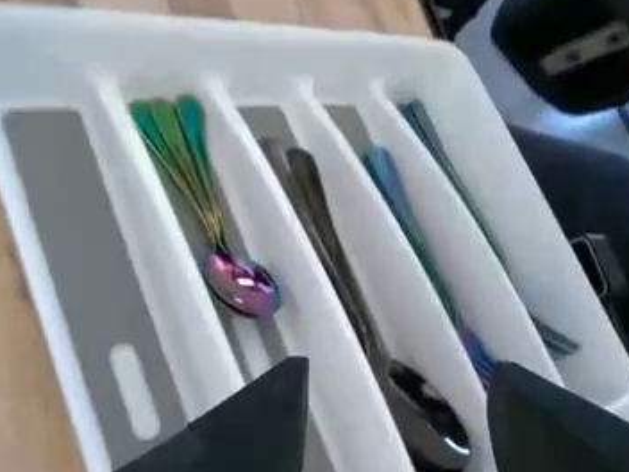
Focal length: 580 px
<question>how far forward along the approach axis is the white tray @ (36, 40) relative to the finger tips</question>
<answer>About 0.181 m along the axis.</answer>
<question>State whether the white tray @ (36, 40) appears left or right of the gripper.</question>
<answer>Looks like left.</answer>
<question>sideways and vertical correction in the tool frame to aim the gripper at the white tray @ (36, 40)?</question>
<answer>It's 0.148 m to the left and 0.071 m up in the gripper's frame.</answer>
